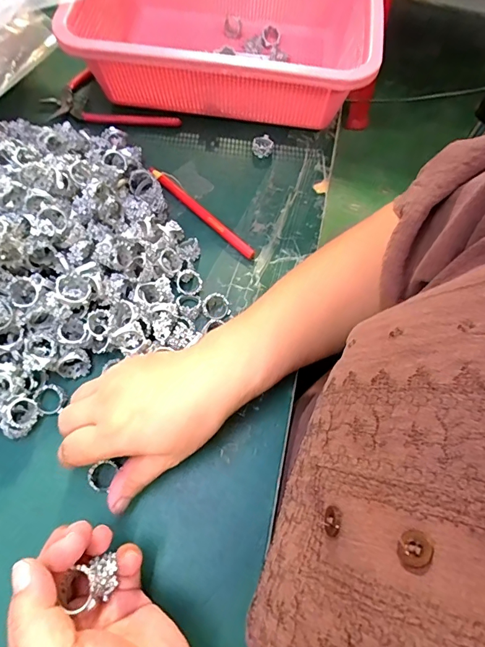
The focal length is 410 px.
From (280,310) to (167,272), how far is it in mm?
117

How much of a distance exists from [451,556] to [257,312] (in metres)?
0.18

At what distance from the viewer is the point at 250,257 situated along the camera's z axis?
381 mm

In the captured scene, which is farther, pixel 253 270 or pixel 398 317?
pixel 253 270

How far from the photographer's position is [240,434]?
31.8 centimetres

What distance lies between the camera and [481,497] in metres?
0.15

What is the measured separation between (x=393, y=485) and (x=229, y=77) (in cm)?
36.8

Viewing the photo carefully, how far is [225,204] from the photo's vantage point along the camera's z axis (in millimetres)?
404

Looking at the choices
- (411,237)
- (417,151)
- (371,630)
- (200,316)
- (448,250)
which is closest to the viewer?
(371,630)

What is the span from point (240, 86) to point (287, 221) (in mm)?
134

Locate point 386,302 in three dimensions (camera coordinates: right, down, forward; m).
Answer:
(0.099, -0.014, 0.285)

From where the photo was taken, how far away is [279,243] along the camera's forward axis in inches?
15.37

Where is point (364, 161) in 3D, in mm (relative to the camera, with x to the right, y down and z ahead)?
(424, -564, 1433)

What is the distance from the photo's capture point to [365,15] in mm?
406

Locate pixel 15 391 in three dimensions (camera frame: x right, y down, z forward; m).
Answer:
(-0.164, 0.049, 0.298)

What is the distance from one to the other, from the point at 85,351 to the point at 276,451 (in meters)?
0.17

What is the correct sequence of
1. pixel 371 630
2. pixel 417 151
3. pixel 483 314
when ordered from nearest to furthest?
1. pixel 371 630
2. pixel 483 314
3. pixel 417 151

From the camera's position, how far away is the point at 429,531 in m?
0.16

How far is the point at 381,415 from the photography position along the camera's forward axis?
0.19m

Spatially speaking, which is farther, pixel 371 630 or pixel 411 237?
pixel 411 237

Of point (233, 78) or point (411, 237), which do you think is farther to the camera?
point (233, 78)

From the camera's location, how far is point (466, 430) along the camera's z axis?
0.526 ft

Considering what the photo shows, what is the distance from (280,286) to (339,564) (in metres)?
0.19
